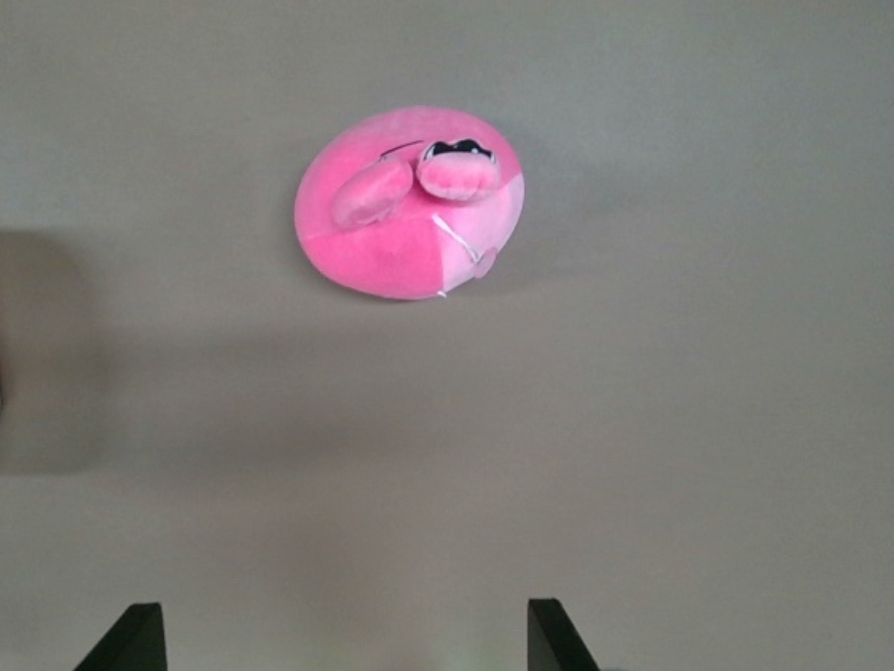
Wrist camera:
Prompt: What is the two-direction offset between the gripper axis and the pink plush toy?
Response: Needs 2.9 centimetres to the right and 15.6 centimetres up to point at the pink plush toy.

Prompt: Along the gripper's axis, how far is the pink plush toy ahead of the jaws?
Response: 28.3 centimetres forward.

